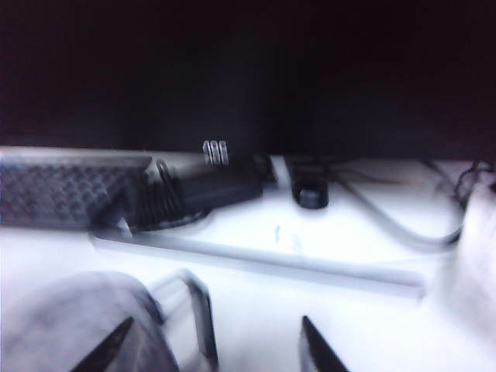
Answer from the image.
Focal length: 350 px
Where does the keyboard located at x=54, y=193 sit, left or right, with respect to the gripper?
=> Left.
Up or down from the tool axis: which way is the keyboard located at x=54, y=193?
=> Down.
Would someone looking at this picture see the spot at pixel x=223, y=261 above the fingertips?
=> Yes.
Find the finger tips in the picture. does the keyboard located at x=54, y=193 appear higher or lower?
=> Higher.
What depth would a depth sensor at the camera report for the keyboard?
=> ~42.3 centimetres.
